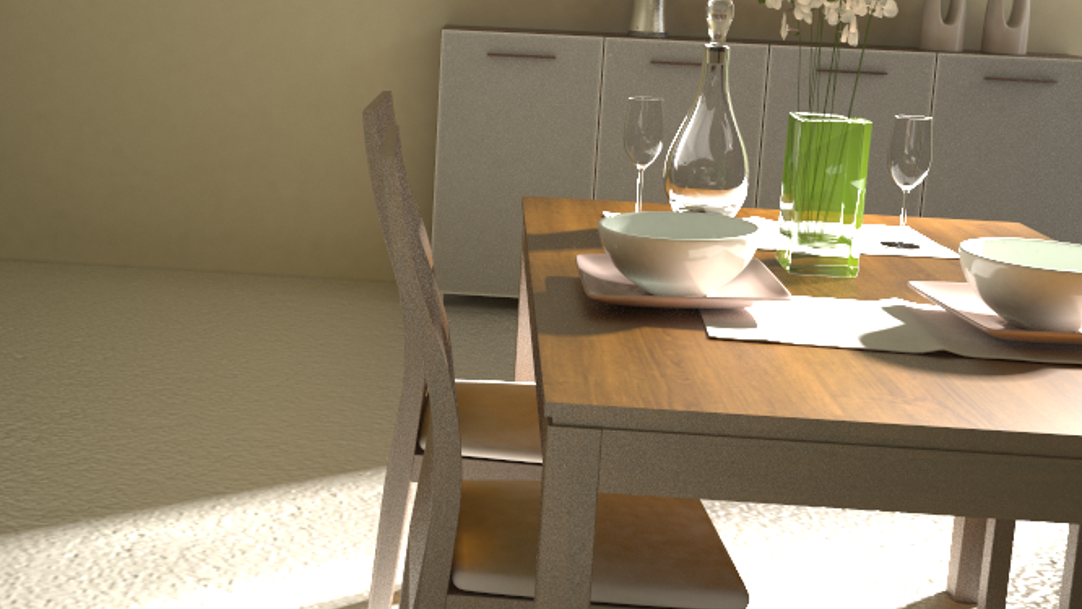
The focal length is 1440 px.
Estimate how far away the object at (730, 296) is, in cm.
209.8
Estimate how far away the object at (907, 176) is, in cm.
255.9
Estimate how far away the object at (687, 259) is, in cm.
209.2
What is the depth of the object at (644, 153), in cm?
265.8
